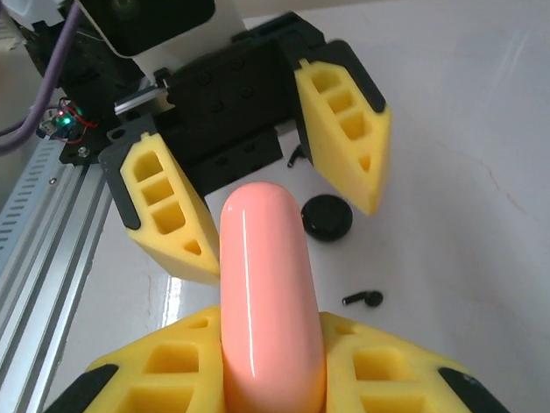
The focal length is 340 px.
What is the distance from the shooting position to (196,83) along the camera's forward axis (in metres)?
0.15

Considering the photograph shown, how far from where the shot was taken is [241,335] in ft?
0.21

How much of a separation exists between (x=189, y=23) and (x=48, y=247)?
0.33 m

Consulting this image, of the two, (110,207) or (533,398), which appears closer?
(533,398)

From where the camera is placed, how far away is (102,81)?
42.8 centimetres

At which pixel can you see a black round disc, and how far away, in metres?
(327,217), 0.318 metres

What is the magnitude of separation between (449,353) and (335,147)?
0.699ft

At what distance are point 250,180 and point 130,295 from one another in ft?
0.55

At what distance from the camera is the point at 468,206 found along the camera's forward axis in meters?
0.33

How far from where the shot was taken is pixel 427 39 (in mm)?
514

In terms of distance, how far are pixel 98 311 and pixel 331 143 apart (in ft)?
0.92

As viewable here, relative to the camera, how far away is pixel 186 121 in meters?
0.16

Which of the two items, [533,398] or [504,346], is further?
[504,346]

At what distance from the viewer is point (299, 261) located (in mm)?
74

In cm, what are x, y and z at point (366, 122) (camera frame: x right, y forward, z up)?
(3.4, 12.9, 3.2)

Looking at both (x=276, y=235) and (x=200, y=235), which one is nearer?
(x=276, y=235)

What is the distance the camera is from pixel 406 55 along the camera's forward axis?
49.6cm

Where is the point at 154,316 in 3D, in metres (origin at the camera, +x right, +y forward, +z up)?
(-0.106, 0.300, -0.096)
